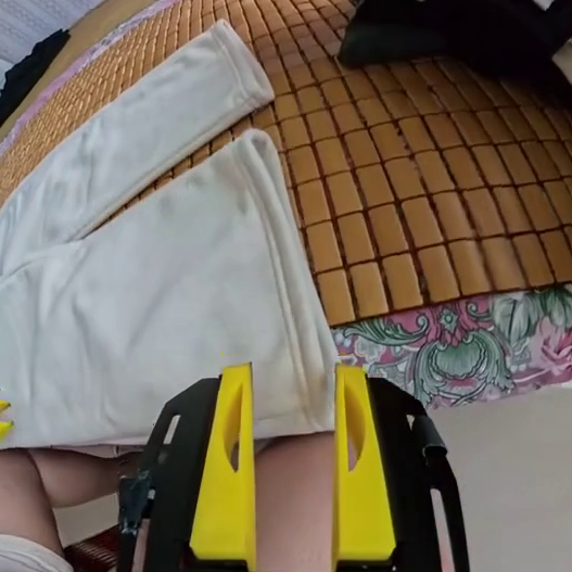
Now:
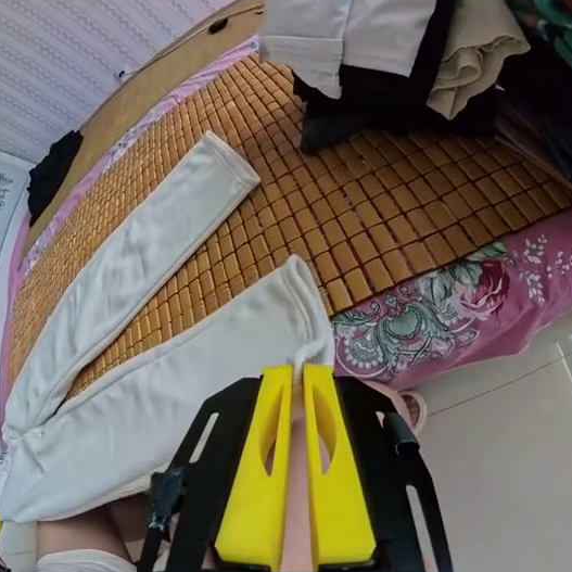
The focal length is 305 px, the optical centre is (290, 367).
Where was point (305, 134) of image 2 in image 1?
[348, 41]
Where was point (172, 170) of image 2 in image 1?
[157, 67]
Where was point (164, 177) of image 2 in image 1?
[143, 75]
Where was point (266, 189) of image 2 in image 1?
[277, 102]
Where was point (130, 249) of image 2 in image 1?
[83, 159]
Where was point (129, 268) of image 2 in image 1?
[74, 186]
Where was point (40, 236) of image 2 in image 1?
[1, 143]
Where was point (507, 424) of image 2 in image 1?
[490, 438]
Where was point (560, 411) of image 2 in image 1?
[547, 436]
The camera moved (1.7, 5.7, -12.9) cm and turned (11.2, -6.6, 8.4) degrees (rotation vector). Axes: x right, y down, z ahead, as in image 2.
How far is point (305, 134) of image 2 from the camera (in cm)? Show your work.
In image 1: (348, 41)
Lens distortion: too large to triangulate
Depth by eye ≈ 37.3 cm
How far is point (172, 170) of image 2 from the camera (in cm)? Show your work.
In image 1: (157, 67)
Lens distortion: too large to triangulate
Depth by eye ≈ 52.8 cm
